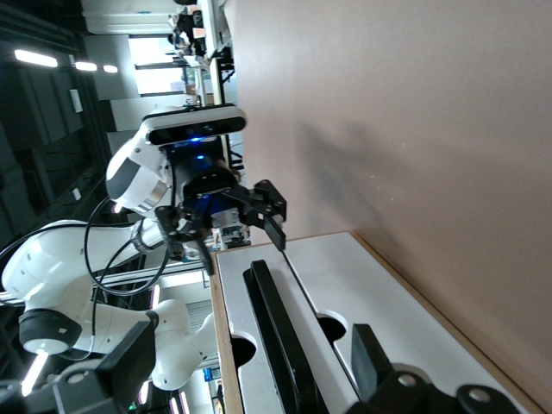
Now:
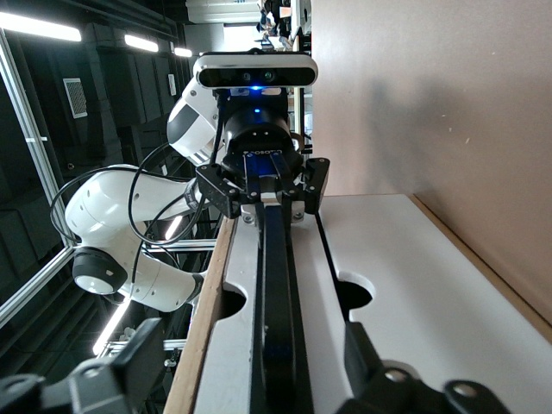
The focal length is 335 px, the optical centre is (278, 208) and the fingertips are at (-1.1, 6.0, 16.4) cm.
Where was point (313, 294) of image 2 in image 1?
[305, 332]
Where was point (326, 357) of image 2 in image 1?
[329, 383]
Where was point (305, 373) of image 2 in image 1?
[320, 397]
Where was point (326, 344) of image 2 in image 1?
[326, 372]
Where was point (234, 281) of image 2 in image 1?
[240, 330]
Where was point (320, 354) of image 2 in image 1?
[324, 379]
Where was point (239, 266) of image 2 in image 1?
[239, 316]
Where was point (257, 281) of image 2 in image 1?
[259, 328]
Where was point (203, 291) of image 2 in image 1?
[219, 344]
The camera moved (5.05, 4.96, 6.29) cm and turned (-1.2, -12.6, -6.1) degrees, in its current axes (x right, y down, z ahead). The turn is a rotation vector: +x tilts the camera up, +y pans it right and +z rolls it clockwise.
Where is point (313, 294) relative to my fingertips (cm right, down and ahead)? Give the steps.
Match in image 1: (305, 332)
Lens distortion: small
Corrected for the turn = (305, 332) rotated by (1.2, 12.6, 6.1) degrees = (367, 335)
Disparity in x = 367 - 313 = 54 px
Pixels from centre = 367 - 278 = 89 px
Depth = (focal length * move right - pixels from centre * move ahead) / disparity = (335 * 5.05 - 89 * 6.29) / 54 = (1691.75 - 559.81) / 54 = 1131.94 / 54 = 21.0 cm
Right of the camera = (x - centre x) * depth / focal length = (313 - 278) * 21.0 / 335 = 2.2 cm
Down from the camera = (y - centre y) * depth / focal length = (294 - 208) * 21.0 / 335 = 5.4 cm
From the fingertips = (right, down, depth) - fingertips = (2.2, 5.4, 21.0) - (-1.1, 6.0, 16.4) = (3.3, -0.6, 4.6) cm
Would the fingertips close on that exact spot? no
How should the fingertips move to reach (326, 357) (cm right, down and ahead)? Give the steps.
Match in image 1: (329, 383)
Lens distortion: small
Corrected for the turn = (329, 383) rotated by (1.2, 12.6, 6.1) degrees = (387, 392)
Disparity in x = 387 - 326 = 61 px
Pixels from centre = 387 - 278 = 109 px
Depth = (focal length * move right - pixels from centre * move ahead) / disparity = (335 * 5.05 - 109 * 6.29) / 61 = (1691.75 - 685.61) / 61 = 1006.14 / 61 = 16.5 cm
Right of the camera = (x - centre x) * depth / focal length = (326 - 278) * 16.5 / 335 = 2.4 cm
Down from the camera = (y - centre y) * depth / focal length = (357 - 208) * 16.5 / 335 = 7.3 cm
From the fingertips = (right, down, depth) - fingertips = (2.4, 7.3, 16.5) - (-1.1, 6.0, 16.4) = (3.5, 1.3, 0.1) cm
Would the fingertips close on that exact spot? maybe
